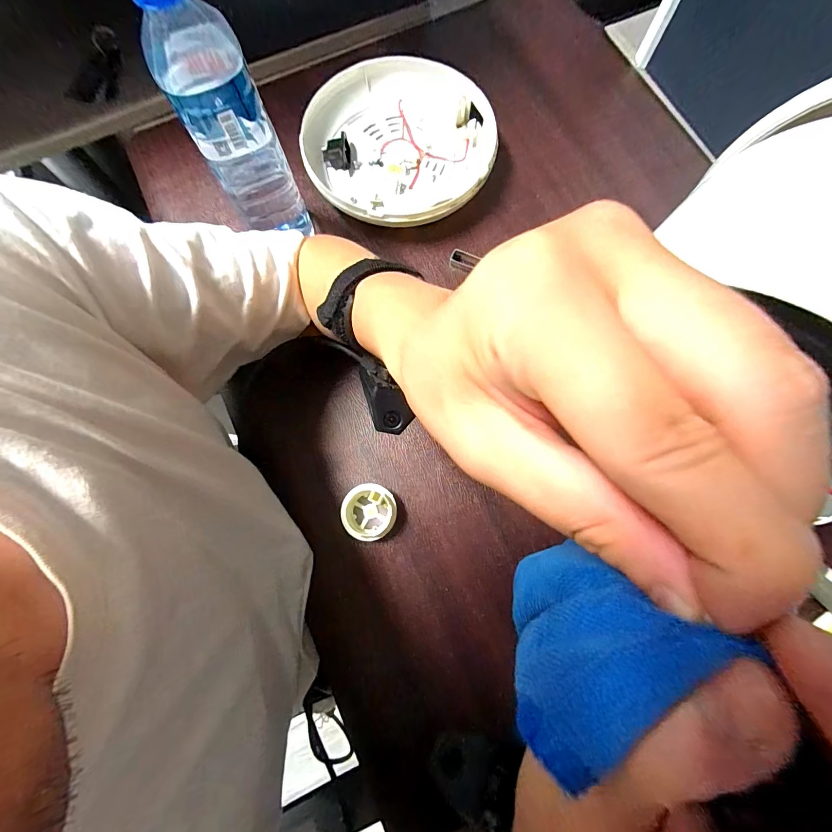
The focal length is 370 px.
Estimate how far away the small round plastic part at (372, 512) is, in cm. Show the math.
Endpoints: (368, 483), (368, 542)
Physical span ≈ 5.3 cm
Apparent span = 542 - 483 = 59 px
Depth = focal length * physical span / apparent span = 370 * 5.3 / 59 = 33.2 cm
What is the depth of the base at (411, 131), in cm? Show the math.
Endpoints: (299, 141), (499, 141)
Physical span ≈ 21.8 cm
Apparent span = 499 - 299 = 200 px
Depth = focal length * physical span / apparent span = 370 * 21.8 / 200 = 40.3 cm
